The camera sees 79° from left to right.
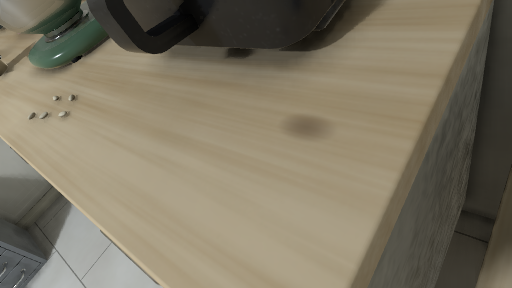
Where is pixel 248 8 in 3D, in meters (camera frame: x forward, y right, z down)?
(0.268, -0.006, -0.117)

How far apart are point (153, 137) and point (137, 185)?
0.200ft

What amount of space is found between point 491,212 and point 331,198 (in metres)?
0.996

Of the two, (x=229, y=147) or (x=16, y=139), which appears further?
(x=16, y=139)

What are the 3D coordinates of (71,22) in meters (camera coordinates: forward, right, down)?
(0.631, -0.376, -0.248)

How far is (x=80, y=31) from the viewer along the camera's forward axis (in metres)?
0.601

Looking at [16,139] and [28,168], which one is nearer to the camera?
[16,139]

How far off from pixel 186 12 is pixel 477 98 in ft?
1.957

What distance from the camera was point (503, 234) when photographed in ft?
1.529

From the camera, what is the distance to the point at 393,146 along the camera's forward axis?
0.679 ft

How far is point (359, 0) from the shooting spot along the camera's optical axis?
1.104 ft

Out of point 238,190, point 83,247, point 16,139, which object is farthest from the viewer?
point 83,247

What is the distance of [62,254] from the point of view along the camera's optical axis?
163.5 cm

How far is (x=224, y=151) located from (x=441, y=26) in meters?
0.212

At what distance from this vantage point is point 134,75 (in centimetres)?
45.2

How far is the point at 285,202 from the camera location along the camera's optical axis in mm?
213

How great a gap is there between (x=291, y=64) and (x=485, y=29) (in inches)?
15.59

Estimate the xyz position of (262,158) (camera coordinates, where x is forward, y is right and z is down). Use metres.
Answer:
(0.248, 0.005, 0.012)

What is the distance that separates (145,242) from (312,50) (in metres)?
0.235

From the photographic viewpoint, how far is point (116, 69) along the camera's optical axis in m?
0.496

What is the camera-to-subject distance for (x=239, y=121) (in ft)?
0.947

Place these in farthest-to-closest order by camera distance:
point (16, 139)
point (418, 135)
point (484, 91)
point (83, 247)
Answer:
1. point (83, 247)
2. point (484, 91)
3. point (16, 139)
4. point (418, 135)

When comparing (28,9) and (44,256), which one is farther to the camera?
(44,256)
